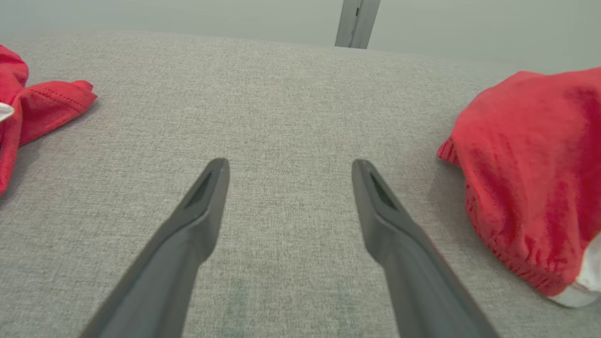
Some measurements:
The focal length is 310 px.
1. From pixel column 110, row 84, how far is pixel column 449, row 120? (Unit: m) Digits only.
0.290
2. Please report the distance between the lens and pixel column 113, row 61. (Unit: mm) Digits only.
275
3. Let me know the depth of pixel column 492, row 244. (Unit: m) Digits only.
0.168
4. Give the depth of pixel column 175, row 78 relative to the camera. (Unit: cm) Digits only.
26.2
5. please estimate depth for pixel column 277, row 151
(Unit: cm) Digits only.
21.1
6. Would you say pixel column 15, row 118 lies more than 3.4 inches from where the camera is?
Yes.
